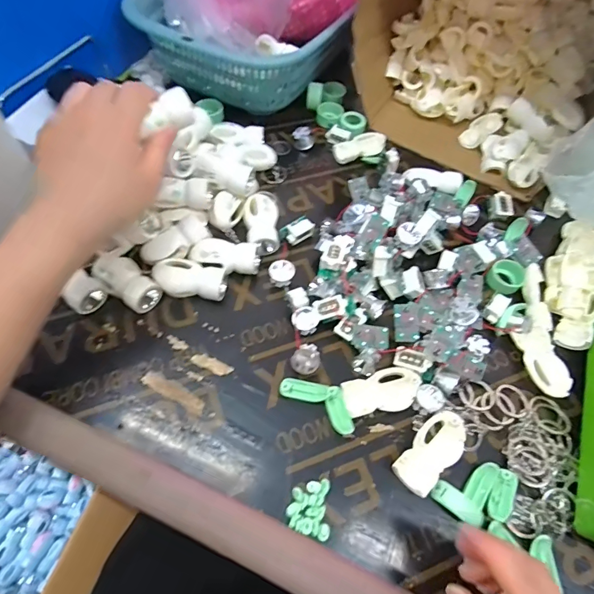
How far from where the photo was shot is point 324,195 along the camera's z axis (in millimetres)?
459

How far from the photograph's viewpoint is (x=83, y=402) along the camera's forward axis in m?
0.323

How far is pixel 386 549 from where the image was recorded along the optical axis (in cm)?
28.5

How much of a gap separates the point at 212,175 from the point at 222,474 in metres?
0.274

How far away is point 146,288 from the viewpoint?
349 millimetres

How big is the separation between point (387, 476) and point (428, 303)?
6.34 inches

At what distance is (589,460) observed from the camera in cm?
31.3

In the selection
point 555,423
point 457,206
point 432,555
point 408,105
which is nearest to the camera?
point 432,555

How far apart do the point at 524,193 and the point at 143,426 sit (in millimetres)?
478

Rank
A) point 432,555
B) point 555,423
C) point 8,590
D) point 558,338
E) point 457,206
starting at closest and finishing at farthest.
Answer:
point 432,555, point 555,423, point 558,338, point 457,206, point 8,590

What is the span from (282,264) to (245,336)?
78mm

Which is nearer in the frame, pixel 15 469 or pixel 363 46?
pixel 363 46

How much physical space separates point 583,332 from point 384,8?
417 mm

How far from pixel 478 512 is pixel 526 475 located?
5.3 cm

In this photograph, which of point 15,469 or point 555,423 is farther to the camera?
point 15,469

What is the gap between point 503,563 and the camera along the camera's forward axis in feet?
0.685

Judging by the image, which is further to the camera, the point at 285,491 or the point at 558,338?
the point at 558,338

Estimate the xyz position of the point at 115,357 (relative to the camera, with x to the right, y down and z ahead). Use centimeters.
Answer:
(-16.0, 5.4, 34.5)

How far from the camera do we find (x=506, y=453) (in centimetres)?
32.3

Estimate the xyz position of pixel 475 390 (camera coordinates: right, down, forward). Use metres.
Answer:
(0.158, 0.083, 0.347)

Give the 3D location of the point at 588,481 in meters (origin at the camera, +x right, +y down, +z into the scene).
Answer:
(0.227, 0.144, 0.305)

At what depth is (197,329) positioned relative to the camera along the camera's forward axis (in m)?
0.362

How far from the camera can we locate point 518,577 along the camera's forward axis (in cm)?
20.3
